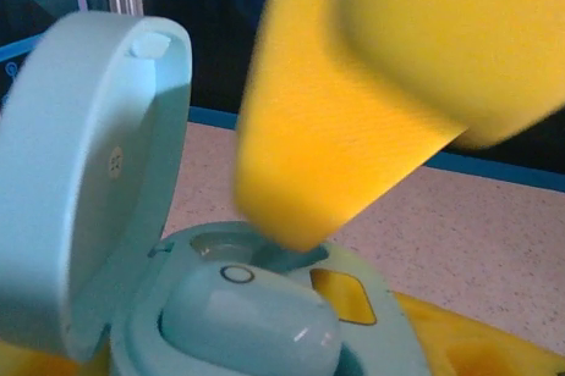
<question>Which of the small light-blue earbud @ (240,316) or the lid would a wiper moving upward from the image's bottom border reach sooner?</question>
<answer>the small light-blue earbud</answer>
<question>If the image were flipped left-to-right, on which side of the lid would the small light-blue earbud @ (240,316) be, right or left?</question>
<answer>left</answer>
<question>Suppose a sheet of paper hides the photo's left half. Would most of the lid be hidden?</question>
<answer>yes</answer>
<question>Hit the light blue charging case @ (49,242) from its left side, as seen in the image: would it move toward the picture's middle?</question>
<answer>yes</answer>
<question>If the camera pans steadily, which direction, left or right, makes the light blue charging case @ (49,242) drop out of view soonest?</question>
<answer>right</answer>
